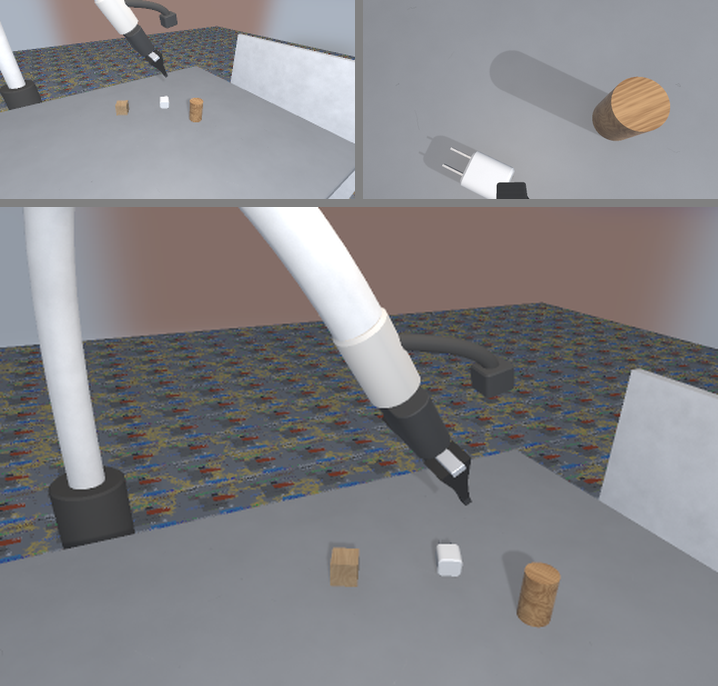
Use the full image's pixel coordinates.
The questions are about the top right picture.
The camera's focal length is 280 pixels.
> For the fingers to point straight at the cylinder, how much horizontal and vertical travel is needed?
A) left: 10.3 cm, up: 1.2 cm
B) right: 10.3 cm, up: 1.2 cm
B
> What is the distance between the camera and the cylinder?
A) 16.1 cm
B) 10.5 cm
A
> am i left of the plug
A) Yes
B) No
A
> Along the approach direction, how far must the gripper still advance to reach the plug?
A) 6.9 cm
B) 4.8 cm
A
